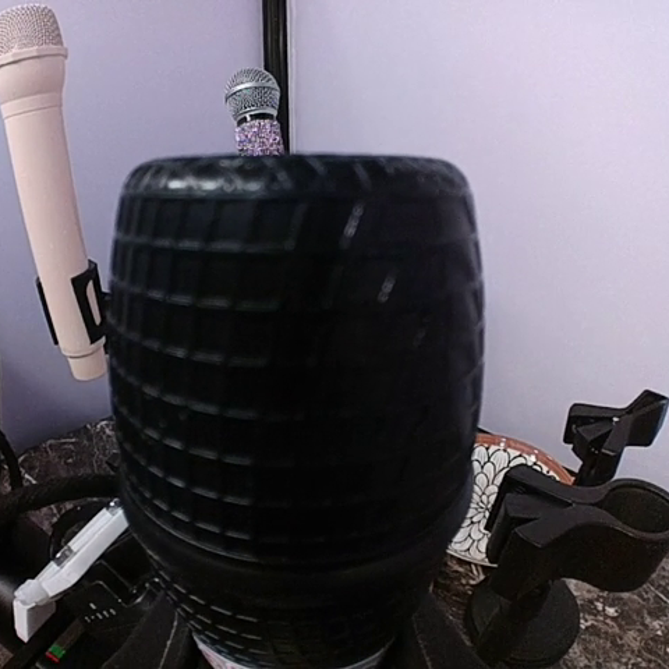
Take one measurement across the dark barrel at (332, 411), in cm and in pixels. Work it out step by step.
Real size ≈ 4.5 cm
Endpoints: (114, 411), (477, 411)
Apparent size = 477 − 114 = 363 px
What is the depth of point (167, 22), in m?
0.582
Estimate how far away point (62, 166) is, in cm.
23.6
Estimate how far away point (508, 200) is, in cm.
51.8
